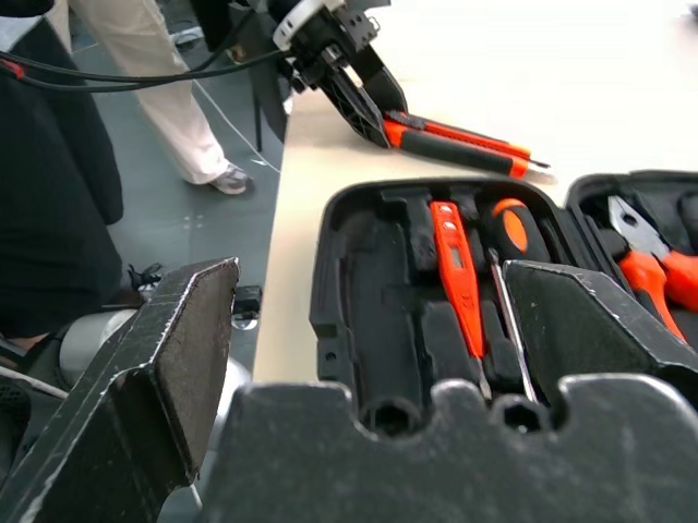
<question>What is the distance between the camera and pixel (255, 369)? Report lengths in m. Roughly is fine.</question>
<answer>0.23</answer>
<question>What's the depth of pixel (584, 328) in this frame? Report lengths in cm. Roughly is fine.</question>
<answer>7</answer>
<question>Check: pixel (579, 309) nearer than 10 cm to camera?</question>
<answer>yes</answer>
